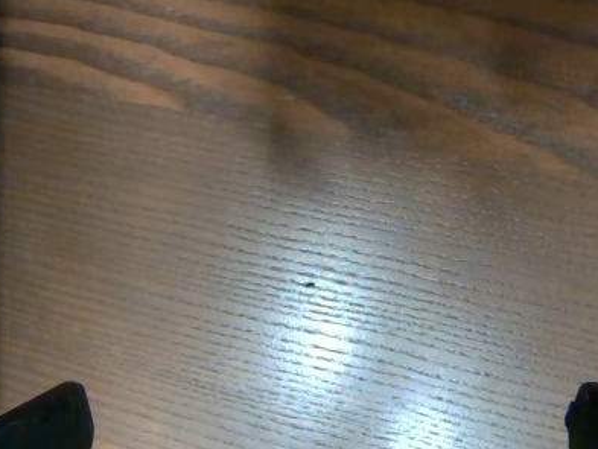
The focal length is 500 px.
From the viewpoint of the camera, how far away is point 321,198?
0.173 metres

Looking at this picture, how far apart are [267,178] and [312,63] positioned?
0.137 ft

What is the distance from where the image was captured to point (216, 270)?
186 mm

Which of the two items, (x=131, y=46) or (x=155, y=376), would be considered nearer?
(x=131, y=46)

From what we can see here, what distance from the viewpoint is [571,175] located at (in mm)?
154

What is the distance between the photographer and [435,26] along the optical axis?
0.154 metres

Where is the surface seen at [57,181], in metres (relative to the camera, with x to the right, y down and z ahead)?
(-0.091, -0.016, 0.192)

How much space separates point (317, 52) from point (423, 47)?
0.034 metres

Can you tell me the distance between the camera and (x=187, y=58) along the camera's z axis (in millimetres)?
172

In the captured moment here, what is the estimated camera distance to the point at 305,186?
17.3cm

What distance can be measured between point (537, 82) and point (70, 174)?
6.56 inches

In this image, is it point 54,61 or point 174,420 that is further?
point 174,420

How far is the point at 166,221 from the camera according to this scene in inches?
7.33

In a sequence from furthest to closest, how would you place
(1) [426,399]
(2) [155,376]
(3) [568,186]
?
(2) [155,376], (1) [426,399], (3) [568,186]

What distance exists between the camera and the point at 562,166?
6.08 inches

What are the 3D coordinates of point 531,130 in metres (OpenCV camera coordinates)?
(0.074, -0.030, 0.154)

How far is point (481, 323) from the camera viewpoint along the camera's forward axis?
6.69 inches

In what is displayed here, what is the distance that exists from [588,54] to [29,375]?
24.4 cm

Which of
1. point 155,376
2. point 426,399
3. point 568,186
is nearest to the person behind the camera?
point 568,186

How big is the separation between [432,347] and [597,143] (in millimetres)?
87

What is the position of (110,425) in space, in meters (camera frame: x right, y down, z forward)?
(-0.080, 0.086, 0.211)

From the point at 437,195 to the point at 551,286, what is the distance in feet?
0.164

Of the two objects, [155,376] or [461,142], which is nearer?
[461,142]
